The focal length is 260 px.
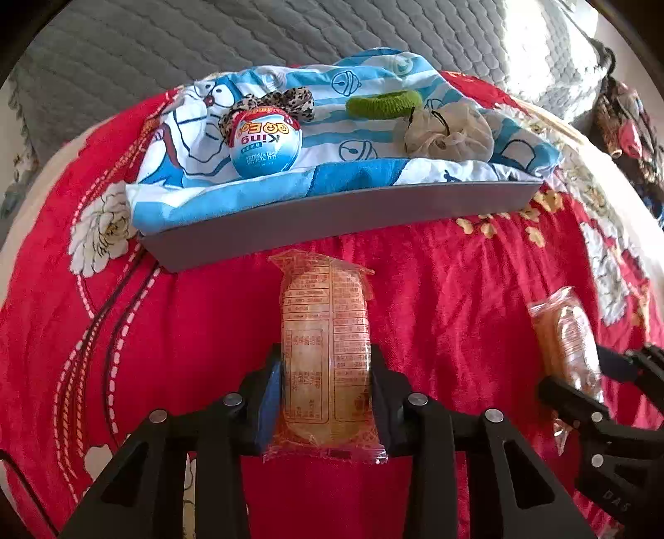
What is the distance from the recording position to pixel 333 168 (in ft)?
0.402

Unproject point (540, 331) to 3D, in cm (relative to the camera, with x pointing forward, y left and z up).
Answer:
(12.5, -14.1, -3.1)

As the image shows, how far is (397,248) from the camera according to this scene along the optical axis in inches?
6.19

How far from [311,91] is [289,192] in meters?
0.222

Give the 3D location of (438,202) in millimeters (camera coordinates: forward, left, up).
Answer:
(152, -73, 54)

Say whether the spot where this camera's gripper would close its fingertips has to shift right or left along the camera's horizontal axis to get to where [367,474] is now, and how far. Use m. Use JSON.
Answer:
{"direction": "right", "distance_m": 0.019}

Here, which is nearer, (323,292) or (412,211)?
(323,292)

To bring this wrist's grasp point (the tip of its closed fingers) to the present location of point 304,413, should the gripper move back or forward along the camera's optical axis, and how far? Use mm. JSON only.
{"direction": "back", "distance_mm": 33}

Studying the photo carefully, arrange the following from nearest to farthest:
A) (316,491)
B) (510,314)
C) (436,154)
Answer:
1. (316,491)
2. (510,314)
3. (436,154)

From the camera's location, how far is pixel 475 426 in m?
0.066

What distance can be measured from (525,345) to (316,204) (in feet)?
0.509

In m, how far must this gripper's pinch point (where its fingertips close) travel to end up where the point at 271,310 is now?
0.038

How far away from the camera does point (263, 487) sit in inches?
3.73

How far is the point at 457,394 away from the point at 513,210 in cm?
17.0

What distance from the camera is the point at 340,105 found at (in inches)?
9.40

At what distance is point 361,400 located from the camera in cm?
9.8

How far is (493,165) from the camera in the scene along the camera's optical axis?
145 millimetres

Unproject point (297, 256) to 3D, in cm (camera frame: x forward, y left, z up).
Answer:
(12.9, 1.5, 1.4)

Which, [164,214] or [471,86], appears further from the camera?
[471,86]

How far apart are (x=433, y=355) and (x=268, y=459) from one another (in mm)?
100

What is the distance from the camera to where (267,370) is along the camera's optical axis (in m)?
0.095

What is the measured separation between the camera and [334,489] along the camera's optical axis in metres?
0.095

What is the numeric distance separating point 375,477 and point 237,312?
11.5cm

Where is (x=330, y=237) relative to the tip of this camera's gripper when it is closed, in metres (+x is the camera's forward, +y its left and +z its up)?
(0.030, -0.002, 0.064)

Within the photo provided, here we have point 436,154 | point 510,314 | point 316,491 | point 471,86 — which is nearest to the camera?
point 316,491

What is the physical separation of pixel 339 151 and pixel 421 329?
0.513 feet
